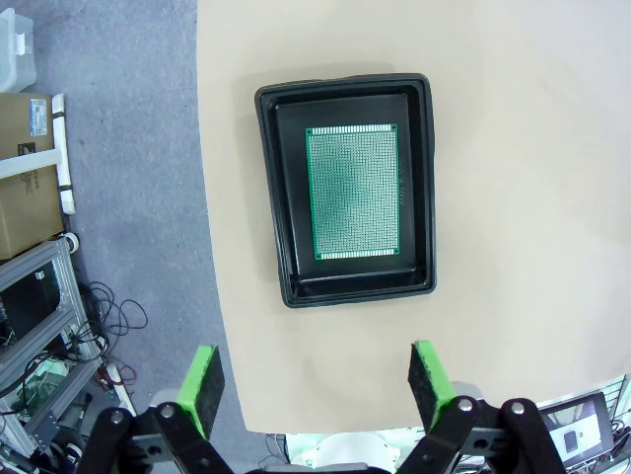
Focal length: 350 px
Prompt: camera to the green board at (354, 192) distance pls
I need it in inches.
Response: 12.2 inches

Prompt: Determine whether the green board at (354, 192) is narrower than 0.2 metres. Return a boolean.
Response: True

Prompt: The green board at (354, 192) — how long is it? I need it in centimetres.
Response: 11.9 centimetres

